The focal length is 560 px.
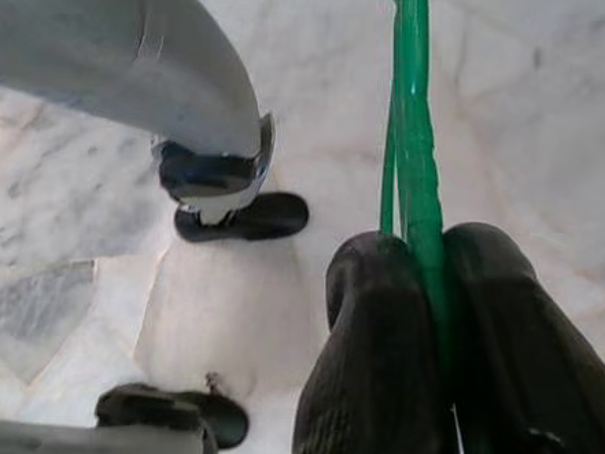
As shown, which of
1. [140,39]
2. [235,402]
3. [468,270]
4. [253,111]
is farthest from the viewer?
[235,402]

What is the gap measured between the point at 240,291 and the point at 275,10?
18.56 inches

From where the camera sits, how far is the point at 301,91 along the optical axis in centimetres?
87.5

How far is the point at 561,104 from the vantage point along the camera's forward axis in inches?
33.77

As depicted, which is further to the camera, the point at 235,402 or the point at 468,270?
the point at 235,402

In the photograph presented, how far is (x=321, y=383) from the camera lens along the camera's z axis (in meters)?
0.067

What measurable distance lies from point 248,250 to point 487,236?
2.351ft

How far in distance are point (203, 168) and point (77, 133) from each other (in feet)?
1.634

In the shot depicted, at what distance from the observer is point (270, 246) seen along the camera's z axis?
2.601 feet

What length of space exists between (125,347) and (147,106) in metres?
0.520

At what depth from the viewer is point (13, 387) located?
76.2 cm

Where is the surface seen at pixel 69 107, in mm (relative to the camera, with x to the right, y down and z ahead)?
(-124, -63, 309)

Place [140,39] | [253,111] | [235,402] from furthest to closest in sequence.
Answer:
[235,402] > [253,111] > [140,39]

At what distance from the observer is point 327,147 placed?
0.840 m

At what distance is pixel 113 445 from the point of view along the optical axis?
0.302 m

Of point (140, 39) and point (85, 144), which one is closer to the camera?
point (140, 39)

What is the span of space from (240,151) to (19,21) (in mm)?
213

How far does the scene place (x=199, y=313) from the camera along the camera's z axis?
0.772m

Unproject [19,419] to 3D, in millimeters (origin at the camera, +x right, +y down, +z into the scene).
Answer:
(-372, 255, 753)

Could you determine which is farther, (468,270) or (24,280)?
(24,280)

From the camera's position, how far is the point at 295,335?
0.755 metres

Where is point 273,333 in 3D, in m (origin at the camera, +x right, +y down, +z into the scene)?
(-0.038, 0.147, 0.757)
